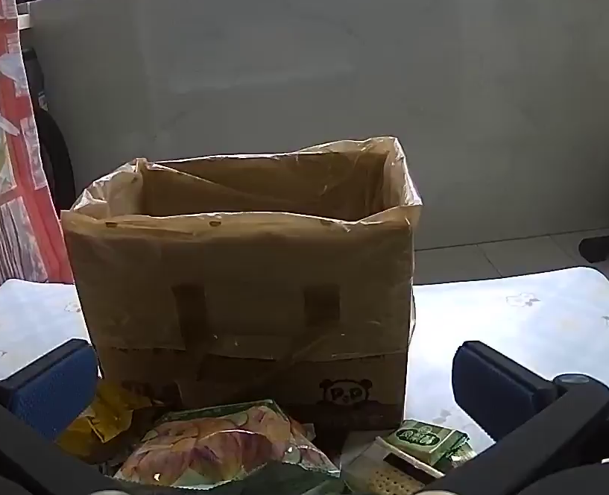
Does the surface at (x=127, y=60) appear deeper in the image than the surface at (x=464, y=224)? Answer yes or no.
no
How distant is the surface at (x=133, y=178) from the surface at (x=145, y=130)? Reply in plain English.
The distance is about 121 centimeters.
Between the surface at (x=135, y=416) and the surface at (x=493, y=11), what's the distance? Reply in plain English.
167 centimeters or so.
